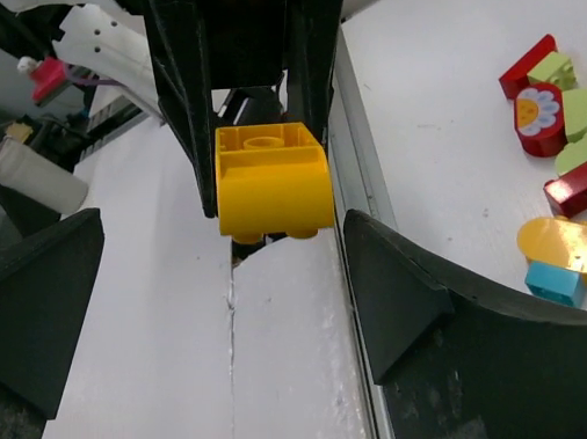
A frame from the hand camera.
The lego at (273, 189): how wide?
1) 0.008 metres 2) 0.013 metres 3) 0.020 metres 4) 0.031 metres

4

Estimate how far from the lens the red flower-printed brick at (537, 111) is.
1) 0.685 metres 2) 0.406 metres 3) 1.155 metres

2

